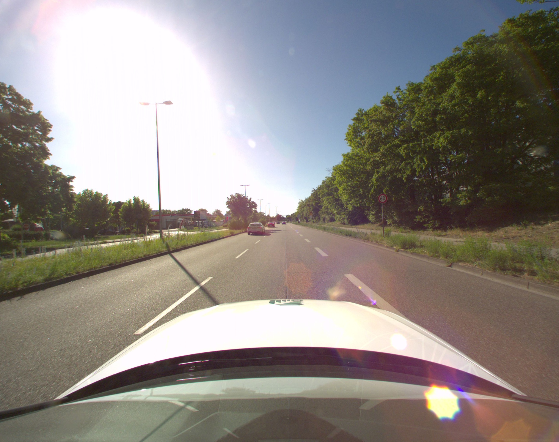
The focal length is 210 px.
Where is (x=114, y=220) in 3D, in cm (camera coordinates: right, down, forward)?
(-4028, 13, 4992)

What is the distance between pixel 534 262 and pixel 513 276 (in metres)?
1.10

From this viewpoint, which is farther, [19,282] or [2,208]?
[2,208]

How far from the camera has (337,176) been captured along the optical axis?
2331cm

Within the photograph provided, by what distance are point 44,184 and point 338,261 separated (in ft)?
99.4

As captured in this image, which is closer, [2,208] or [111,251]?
[111,251]

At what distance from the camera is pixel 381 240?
12083 mm

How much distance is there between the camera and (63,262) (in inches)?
243

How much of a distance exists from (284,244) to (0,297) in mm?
11325

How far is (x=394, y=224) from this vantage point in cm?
1951

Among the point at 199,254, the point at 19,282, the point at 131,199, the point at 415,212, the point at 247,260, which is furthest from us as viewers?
the point at 131,199

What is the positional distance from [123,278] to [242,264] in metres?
3.47

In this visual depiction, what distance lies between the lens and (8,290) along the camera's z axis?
181 inches

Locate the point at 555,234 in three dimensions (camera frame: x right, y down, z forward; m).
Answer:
(10.81, 0.57, 8.32)

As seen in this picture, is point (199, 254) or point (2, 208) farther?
point (2, 208)

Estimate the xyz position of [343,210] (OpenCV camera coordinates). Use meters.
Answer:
(9.32, -1.44, 32.45)

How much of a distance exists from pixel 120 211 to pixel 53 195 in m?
24.8

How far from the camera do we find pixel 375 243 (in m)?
11.9

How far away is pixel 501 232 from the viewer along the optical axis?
1022cm

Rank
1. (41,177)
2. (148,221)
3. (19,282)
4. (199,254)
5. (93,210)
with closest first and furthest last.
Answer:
(19,282)
(199,254)
(41,177)
(93,210)
(148,221)

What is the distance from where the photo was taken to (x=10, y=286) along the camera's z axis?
4633 millimetres

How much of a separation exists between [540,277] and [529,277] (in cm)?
16

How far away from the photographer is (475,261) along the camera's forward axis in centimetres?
598
